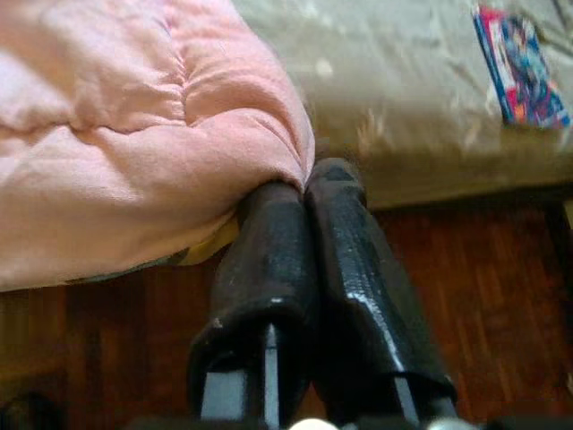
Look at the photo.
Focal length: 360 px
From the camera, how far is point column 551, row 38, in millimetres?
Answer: It's roughly 704 mm from the lens.
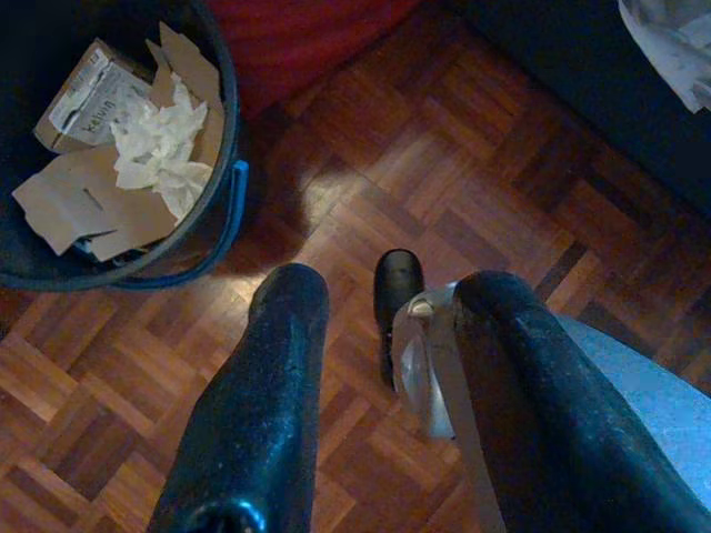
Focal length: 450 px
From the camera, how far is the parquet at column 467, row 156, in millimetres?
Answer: It's roughly 638 mm from the lens.
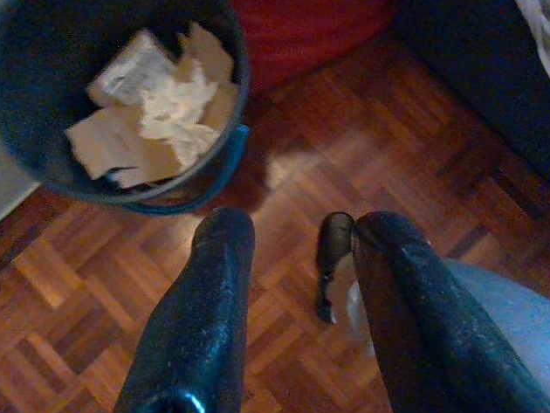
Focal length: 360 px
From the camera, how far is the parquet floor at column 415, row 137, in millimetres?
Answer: It's roughly 648 mm from the lens.
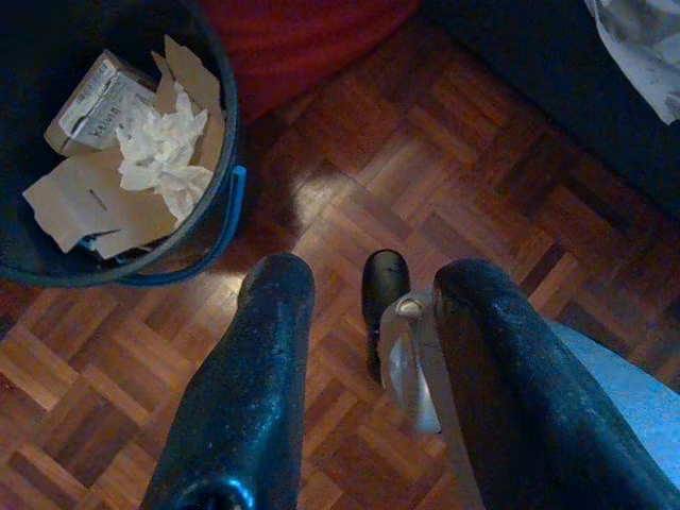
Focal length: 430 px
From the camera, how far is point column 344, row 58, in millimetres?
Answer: It's roughly 606 mm from the lens.
